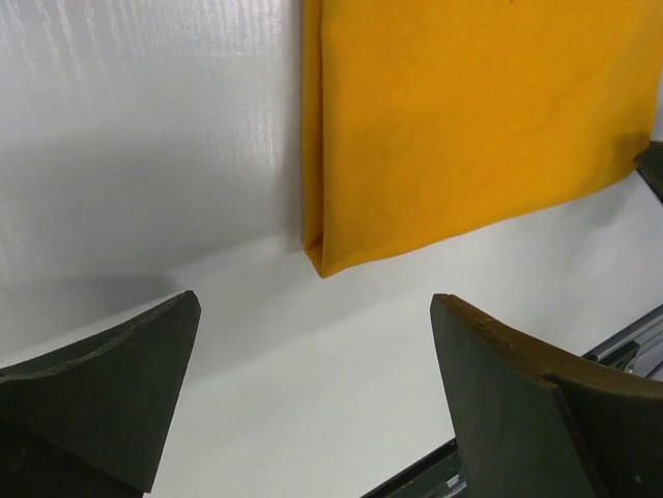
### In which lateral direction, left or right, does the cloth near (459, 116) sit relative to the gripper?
right

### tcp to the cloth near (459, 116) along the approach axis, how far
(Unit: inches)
3.4

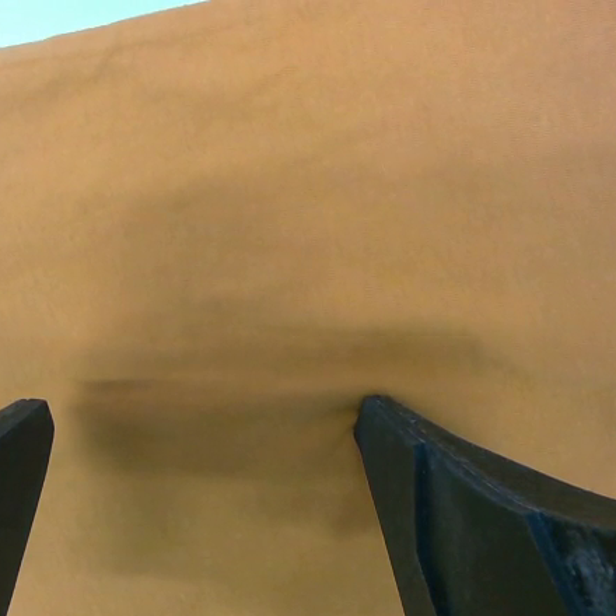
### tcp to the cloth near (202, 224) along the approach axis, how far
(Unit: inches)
1.7

